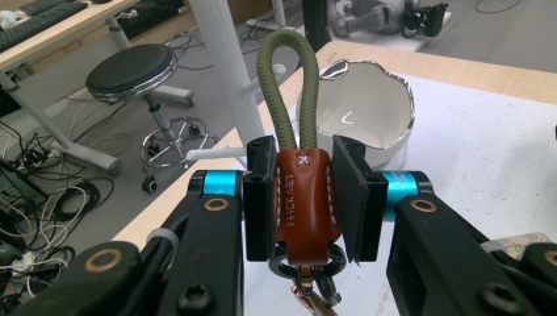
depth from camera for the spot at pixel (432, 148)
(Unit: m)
around 0.375 meters
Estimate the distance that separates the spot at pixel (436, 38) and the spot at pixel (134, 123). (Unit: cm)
around 187.9 centimeters
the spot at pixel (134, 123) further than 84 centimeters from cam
yes
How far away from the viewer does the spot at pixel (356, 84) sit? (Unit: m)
around 0.353 meters
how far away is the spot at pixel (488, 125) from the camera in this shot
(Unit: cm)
around 38.1 centimeters
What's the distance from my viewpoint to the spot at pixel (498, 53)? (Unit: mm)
around 1541 millimeters
